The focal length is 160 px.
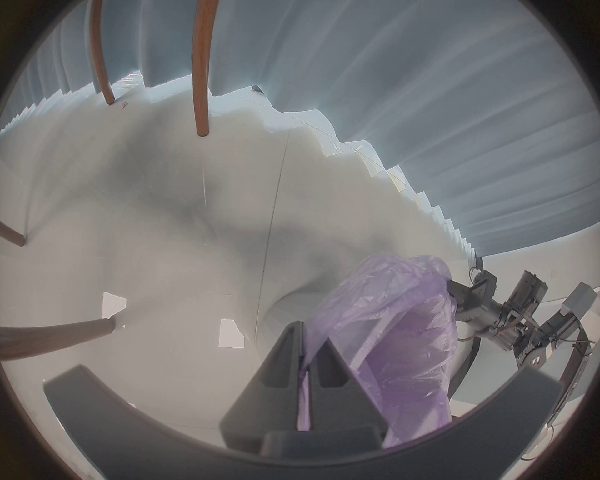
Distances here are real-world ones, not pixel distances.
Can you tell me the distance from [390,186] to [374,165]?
10.5cm

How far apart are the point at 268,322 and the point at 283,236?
17.0cm

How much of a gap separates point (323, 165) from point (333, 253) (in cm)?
24.0

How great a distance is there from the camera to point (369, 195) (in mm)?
491

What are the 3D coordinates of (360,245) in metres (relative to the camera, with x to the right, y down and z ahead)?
(0.166, 0.014, 0.429)

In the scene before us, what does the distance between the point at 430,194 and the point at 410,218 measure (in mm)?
202

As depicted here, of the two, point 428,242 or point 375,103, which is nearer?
point 375,103

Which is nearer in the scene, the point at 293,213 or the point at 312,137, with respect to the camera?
the point at 293,213

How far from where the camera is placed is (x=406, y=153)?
42.4 cm

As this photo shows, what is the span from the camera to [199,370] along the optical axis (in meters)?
0.21

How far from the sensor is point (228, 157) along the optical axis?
302mm

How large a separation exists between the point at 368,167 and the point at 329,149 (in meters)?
0.17

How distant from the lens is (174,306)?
8.44 inches

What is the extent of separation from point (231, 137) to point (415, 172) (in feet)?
2.15

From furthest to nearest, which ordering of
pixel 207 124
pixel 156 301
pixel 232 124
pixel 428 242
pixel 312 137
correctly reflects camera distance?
pixel 428 242, pixel 312 137, pixel 232 124, pixel 207 124, pixel 156 301

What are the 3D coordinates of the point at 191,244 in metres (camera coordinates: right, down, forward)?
(-0.186, 0.007, 0.246)

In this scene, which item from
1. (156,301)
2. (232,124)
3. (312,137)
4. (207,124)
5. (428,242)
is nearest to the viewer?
(156,301)

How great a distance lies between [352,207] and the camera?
0.44m

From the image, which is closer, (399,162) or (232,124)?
(232,124)

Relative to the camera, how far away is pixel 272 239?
315 mm

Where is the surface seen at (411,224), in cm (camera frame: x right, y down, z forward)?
(46.8, -6.7, 59.6)

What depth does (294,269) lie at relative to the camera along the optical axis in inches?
12.92

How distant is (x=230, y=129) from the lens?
31.3 centimetres
